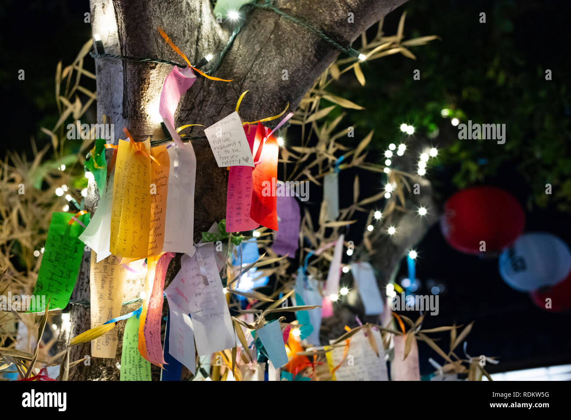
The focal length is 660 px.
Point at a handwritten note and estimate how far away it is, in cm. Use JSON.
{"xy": [131, 201], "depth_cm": 80.1}
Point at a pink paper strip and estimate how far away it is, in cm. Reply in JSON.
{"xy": [241, 192], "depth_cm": 84.6}
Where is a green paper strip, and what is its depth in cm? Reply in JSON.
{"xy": [59, 262], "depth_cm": 89.1}
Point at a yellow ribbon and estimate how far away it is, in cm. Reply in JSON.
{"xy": [186, 58], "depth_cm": 82.3}
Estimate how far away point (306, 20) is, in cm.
88.1
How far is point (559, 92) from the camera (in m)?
2.079
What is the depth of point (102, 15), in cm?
86.2
